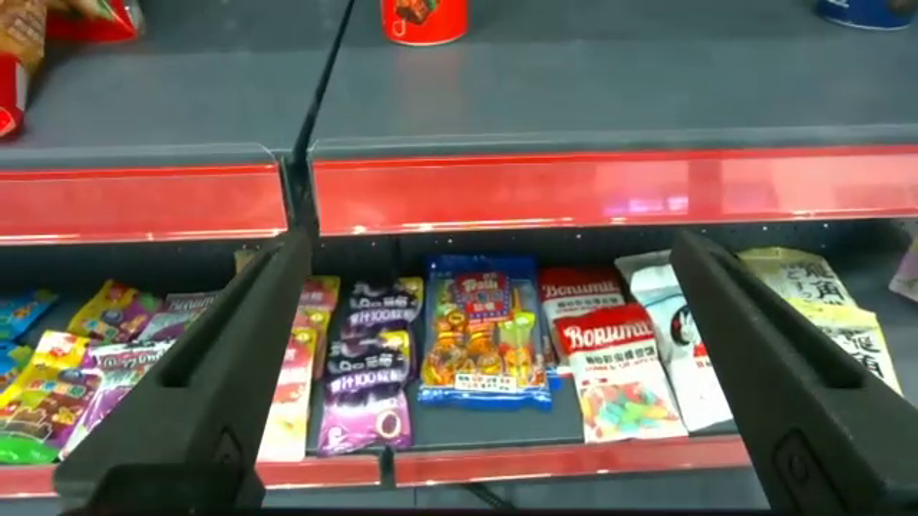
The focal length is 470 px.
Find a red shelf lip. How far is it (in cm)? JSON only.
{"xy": [574, 187], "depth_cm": 25.0}
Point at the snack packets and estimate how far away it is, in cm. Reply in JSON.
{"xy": [481, 337], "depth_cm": 61.1}
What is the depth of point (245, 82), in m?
0.31
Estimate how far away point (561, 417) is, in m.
0.57
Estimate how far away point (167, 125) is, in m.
0.27
